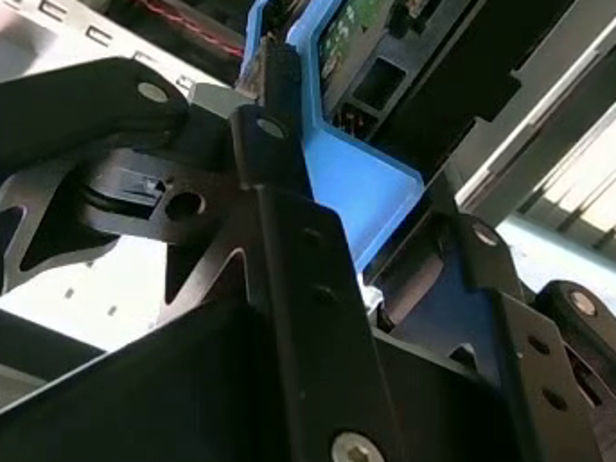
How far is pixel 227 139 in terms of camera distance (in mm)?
113

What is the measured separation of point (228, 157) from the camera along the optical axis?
0.11 metres

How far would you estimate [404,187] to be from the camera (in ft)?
0.43

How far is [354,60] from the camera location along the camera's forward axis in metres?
0.13

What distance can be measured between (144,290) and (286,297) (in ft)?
1.83

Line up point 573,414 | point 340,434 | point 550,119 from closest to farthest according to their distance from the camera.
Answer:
point 340,434 → point 573,414 → point 550,119

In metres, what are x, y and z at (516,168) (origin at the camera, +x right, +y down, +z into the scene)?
(0.102, -0.031, 0.349)

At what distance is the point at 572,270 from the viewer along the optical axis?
571mm

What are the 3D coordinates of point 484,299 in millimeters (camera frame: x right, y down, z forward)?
(26, 10, 108)

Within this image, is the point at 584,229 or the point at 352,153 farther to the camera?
the point at 584,229

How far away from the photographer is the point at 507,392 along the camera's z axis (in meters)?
0.09

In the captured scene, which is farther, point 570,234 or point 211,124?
point 570,234

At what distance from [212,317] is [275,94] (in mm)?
63

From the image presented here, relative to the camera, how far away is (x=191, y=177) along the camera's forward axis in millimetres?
105

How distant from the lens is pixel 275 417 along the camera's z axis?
7.0cm

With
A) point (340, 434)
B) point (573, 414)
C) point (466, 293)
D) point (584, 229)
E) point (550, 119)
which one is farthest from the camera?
point (584, 229)

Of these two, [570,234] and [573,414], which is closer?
[573,414]

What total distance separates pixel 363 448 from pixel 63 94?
0.06m

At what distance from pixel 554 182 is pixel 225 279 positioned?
51.1 centimetres

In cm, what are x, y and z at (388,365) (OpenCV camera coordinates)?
(1.0, 1.6, 9.0)

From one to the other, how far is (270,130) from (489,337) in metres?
0.05

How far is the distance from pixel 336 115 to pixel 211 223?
1.51 inches

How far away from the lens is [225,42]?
1.029 feet
